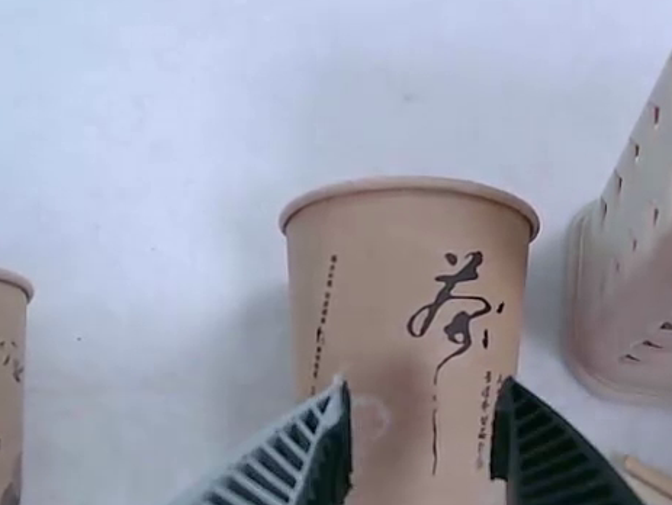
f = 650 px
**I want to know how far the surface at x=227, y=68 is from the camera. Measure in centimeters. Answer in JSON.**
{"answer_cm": 26.9}

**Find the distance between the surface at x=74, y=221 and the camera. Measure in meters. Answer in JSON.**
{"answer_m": 0.251}

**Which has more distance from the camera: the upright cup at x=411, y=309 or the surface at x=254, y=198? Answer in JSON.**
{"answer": "surface at x=254, y=198"}

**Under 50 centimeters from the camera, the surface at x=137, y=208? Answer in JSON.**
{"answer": true}

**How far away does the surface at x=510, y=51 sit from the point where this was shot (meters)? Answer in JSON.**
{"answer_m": 0.256}

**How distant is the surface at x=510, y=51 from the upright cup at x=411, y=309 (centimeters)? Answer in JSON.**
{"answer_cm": 15.5}

